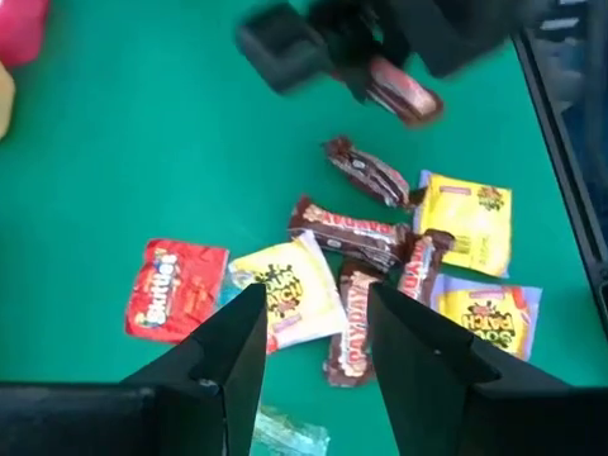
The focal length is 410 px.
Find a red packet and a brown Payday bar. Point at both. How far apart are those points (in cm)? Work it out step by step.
Red packet: pixel (177, 285), depth ≈ 34.1 cm
Brown Payday bar: pixel (371, 241), depth ≈ 31.8 cm
Difference across the image ≈ 15.9 cm
Depth difference = 34.1 - 31.8 = 2.3 cm
Distance = sqrt(difference across the image^2 + depth difference^2) = sqrt(15.9^2 + 2.3^2) = 16.1 cm
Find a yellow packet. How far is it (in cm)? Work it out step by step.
Position in the image: (465, 208)
Edges: (415, 213), (510, 235)
Apparent size = sqrt((510 - 415)^2 + (235 - 213)^2) = 98 px
True size ≈ 7.6 cm
Distance = focal length * true size / apparent size = 410 * 7.6 / 98 = 31.8 cm
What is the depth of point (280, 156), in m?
0.377
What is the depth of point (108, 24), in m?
0.445
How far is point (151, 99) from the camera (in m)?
0.409
